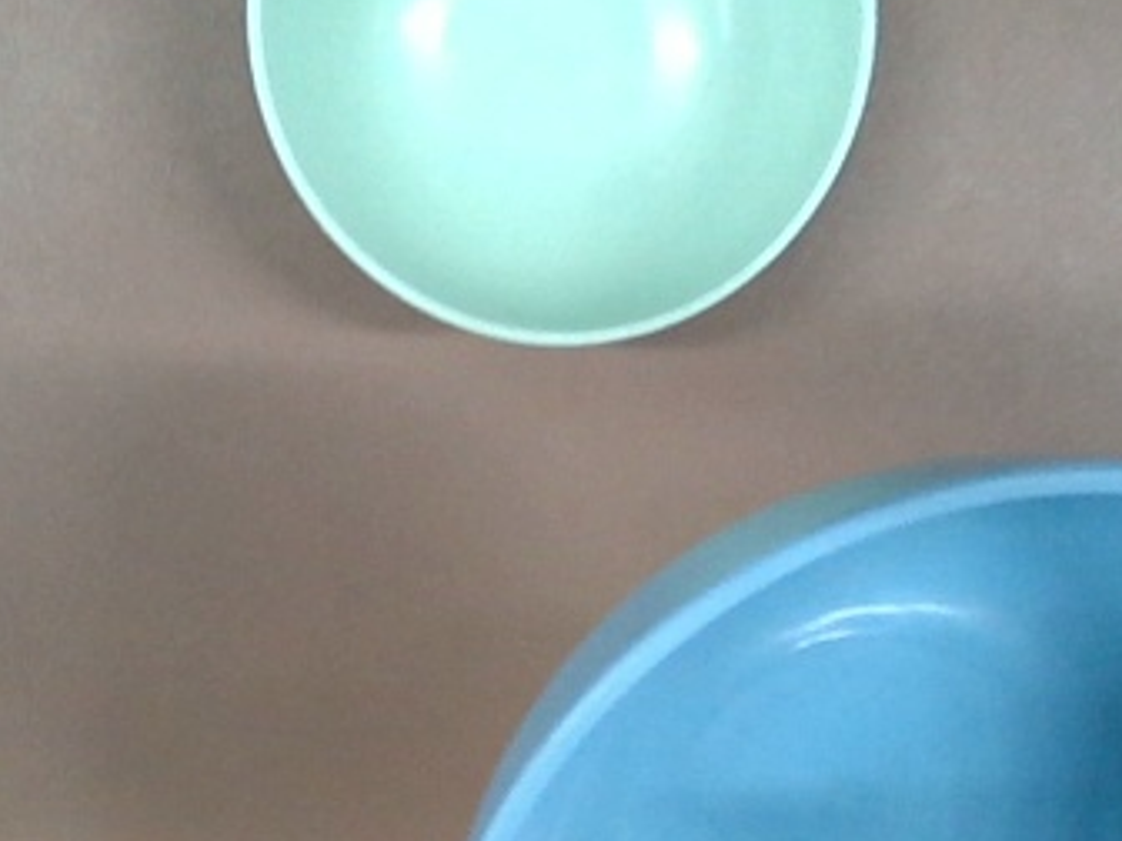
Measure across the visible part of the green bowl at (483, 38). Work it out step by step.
True span ≈ 13.6 cm
Endpoints: (252, 38), (876, 38)
Span in pixels = 876 − 252 = 624 px
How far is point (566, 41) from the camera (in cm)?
32.1
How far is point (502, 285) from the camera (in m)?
0.31
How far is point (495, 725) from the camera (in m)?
0.38
